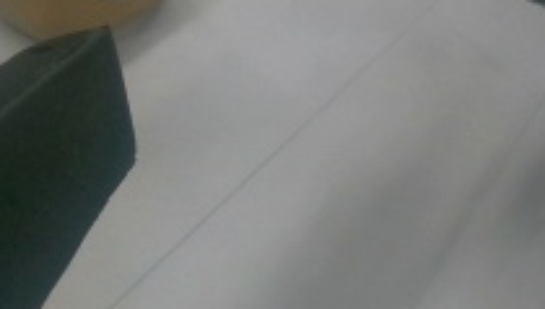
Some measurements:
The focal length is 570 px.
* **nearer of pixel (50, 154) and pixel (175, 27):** pixel (50, 154)
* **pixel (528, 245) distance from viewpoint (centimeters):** 27.6
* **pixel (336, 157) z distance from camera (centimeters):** 27.4
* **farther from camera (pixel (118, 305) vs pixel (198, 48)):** pixel (198, 48)
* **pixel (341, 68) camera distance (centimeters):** 30.1
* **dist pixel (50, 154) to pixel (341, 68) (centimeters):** 23.9
